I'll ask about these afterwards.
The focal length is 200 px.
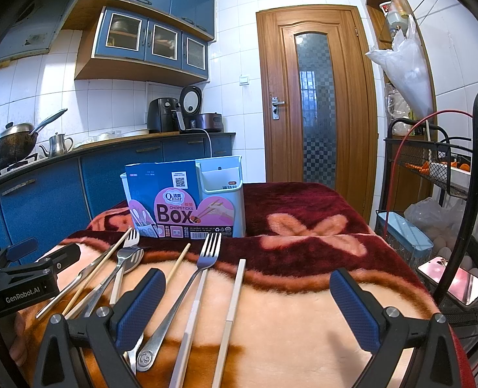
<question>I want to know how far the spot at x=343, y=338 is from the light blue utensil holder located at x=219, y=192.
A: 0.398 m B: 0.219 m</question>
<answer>B</answer>
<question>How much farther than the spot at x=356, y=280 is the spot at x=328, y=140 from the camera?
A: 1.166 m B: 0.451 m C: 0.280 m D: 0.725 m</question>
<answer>A</answer>
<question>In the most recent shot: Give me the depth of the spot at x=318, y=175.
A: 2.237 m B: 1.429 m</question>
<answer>B</answer>
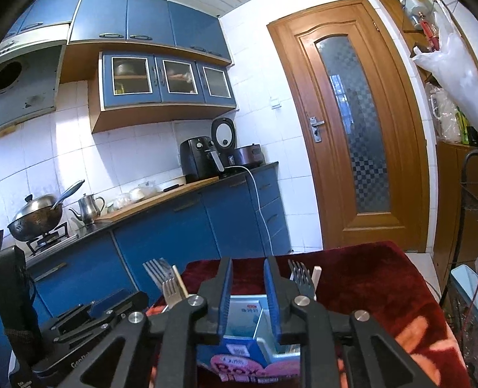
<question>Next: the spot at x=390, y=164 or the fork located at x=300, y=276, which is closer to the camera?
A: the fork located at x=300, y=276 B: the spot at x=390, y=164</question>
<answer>A</answer>
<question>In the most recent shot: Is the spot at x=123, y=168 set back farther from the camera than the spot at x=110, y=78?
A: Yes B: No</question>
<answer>A</answer>
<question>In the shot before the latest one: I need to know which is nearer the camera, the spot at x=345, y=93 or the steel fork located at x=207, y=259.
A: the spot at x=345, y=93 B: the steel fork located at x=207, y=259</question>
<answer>B</answer>
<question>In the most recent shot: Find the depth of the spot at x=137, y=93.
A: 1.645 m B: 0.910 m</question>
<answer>B</answer>
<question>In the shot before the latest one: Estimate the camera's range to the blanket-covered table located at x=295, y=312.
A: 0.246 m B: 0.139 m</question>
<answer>B</answer>
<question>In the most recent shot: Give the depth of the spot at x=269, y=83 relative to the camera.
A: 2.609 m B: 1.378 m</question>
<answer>B</answer>
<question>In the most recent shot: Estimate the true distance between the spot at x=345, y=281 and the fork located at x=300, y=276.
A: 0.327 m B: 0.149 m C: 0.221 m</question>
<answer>C</answer>
